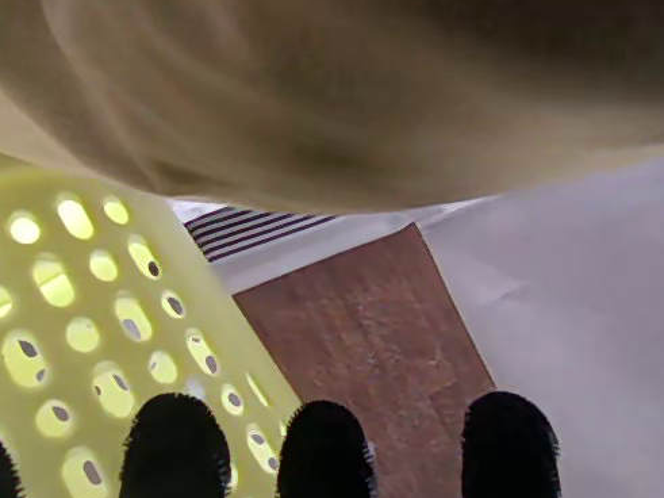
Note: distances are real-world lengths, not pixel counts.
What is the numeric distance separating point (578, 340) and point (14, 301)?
54.3 centimetres

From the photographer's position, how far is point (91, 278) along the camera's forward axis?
215 mm

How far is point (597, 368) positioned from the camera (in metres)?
0.646

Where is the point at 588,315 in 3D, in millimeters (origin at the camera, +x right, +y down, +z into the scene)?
(232, 61, 658)

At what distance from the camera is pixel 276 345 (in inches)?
20.69

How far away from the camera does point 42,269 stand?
209mm

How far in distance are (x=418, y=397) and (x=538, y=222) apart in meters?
0.212

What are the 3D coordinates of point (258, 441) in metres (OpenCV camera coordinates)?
(-0.021, 0.056, 0.211)

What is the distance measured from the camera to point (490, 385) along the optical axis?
0.578m

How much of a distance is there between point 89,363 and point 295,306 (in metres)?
0.339

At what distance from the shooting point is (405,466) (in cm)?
52.9

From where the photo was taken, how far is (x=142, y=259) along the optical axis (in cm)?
23.2

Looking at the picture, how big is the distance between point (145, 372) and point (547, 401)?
482mm

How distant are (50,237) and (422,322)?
0.395 meters

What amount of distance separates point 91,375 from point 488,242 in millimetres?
477

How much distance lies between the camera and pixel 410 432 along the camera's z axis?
540mm

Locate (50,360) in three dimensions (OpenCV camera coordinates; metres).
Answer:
(-0.076, 0.030, 0.199)

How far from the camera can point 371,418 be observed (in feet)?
1.745
